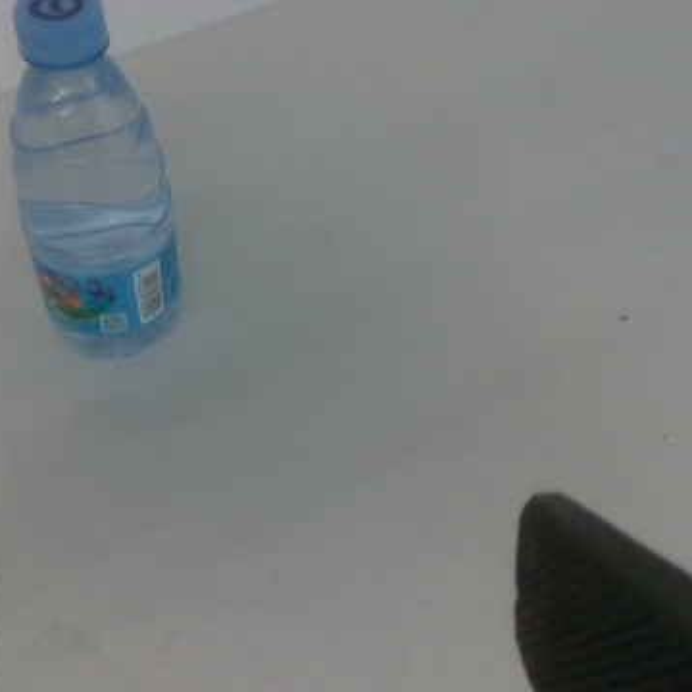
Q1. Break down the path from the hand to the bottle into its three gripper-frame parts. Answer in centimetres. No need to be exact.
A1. Left 5cm, up 1cm, forward 23cm

